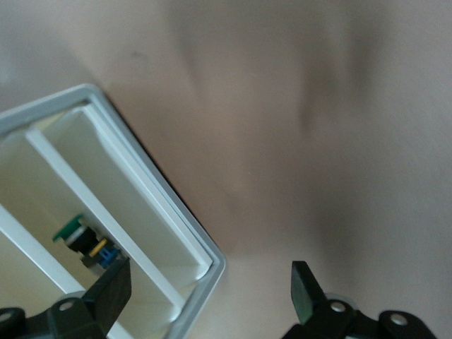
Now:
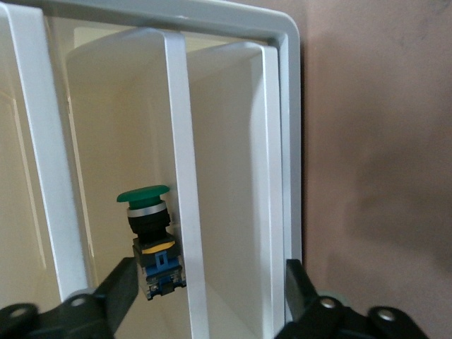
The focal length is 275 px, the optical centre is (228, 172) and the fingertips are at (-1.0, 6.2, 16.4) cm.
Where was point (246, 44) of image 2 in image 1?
[72, 111]
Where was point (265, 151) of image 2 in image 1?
[120, 157]
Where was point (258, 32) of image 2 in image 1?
[74, 101]
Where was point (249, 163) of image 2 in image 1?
[119, 170]
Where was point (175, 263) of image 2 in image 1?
[115, 250]
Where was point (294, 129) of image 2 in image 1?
[130, 138]
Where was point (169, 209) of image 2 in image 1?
[90, 226]
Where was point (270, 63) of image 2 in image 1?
[93, 112]
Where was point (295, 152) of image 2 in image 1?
[138, 149]
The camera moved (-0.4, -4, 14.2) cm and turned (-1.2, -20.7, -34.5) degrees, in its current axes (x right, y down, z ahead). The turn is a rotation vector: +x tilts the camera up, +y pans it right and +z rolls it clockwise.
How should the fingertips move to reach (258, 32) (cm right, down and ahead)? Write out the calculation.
Same point in image 1: (74, 101)
Lens distortion: small
Without the rotation = (74, 101) rotated by (1.2, 20.7, 34.5) degrees = (241, 61)
Shift in y = 61 - 32 = 29 px
Pixels from centre = 61 - 172 = -111 px
Depth = (focal length * move down - pixels from centre * move ahead) / shift = (275 * (-4) - (-111) * 14.2) / 29 = (-1100 - (-1576.2)) / 29 = 476.2 / 29 = 16.4 cm
Right of the camera = (x - centre x) * depth / focal length = (258 - 228) * 16.4 / 275 = 1.8 cm
Down from the camera = (y - centre y) * depth / focal length = (32 - 172) * 16.4 / 275 = -8.3 cm
Offset = (right, down, depth) - fingertips = (1.8, -8.3, 16.4) - (-1.0, 6.2, 16.4) = (2.8, -14.5, 0.0) cm
Between the fingers? no
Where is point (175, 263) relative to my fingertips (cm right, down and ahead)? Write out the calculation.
Same point in image 1: (115, 250)
Lens distortion: small
Without the rotation = (115, 250) rotated by (1.2, 20.7, 34.5) degrees = (195, 194)
Shift in y = 194 - 263 = -69 px
Pixels from centre = 194 - 172 = 22 px
Depth = (focal length * move down - pixels from centre * move ahead) / shift = (275 * (-4) - 22 * 14.2) / (-69) = (-1100 - 312.4) / (-69) = -1412.4 / (-69) = 20.5 cm
Right of the camera = (x - centre x) * depth / focal length = (175 - 228) * 20.5 / 275 = -4.0 cm
Down from the camera = (y - centre y) * depth / focal length = (263 - 172) * 20.5 / 275 = 6.8 cm
Offset = (right, down, depth) - fingertips = (-4.0, 6.8, 20.5) - (-1.0, 6.2, 16.4) = (-3.0, 0.6, 4.1) cm
Between the fingers? no
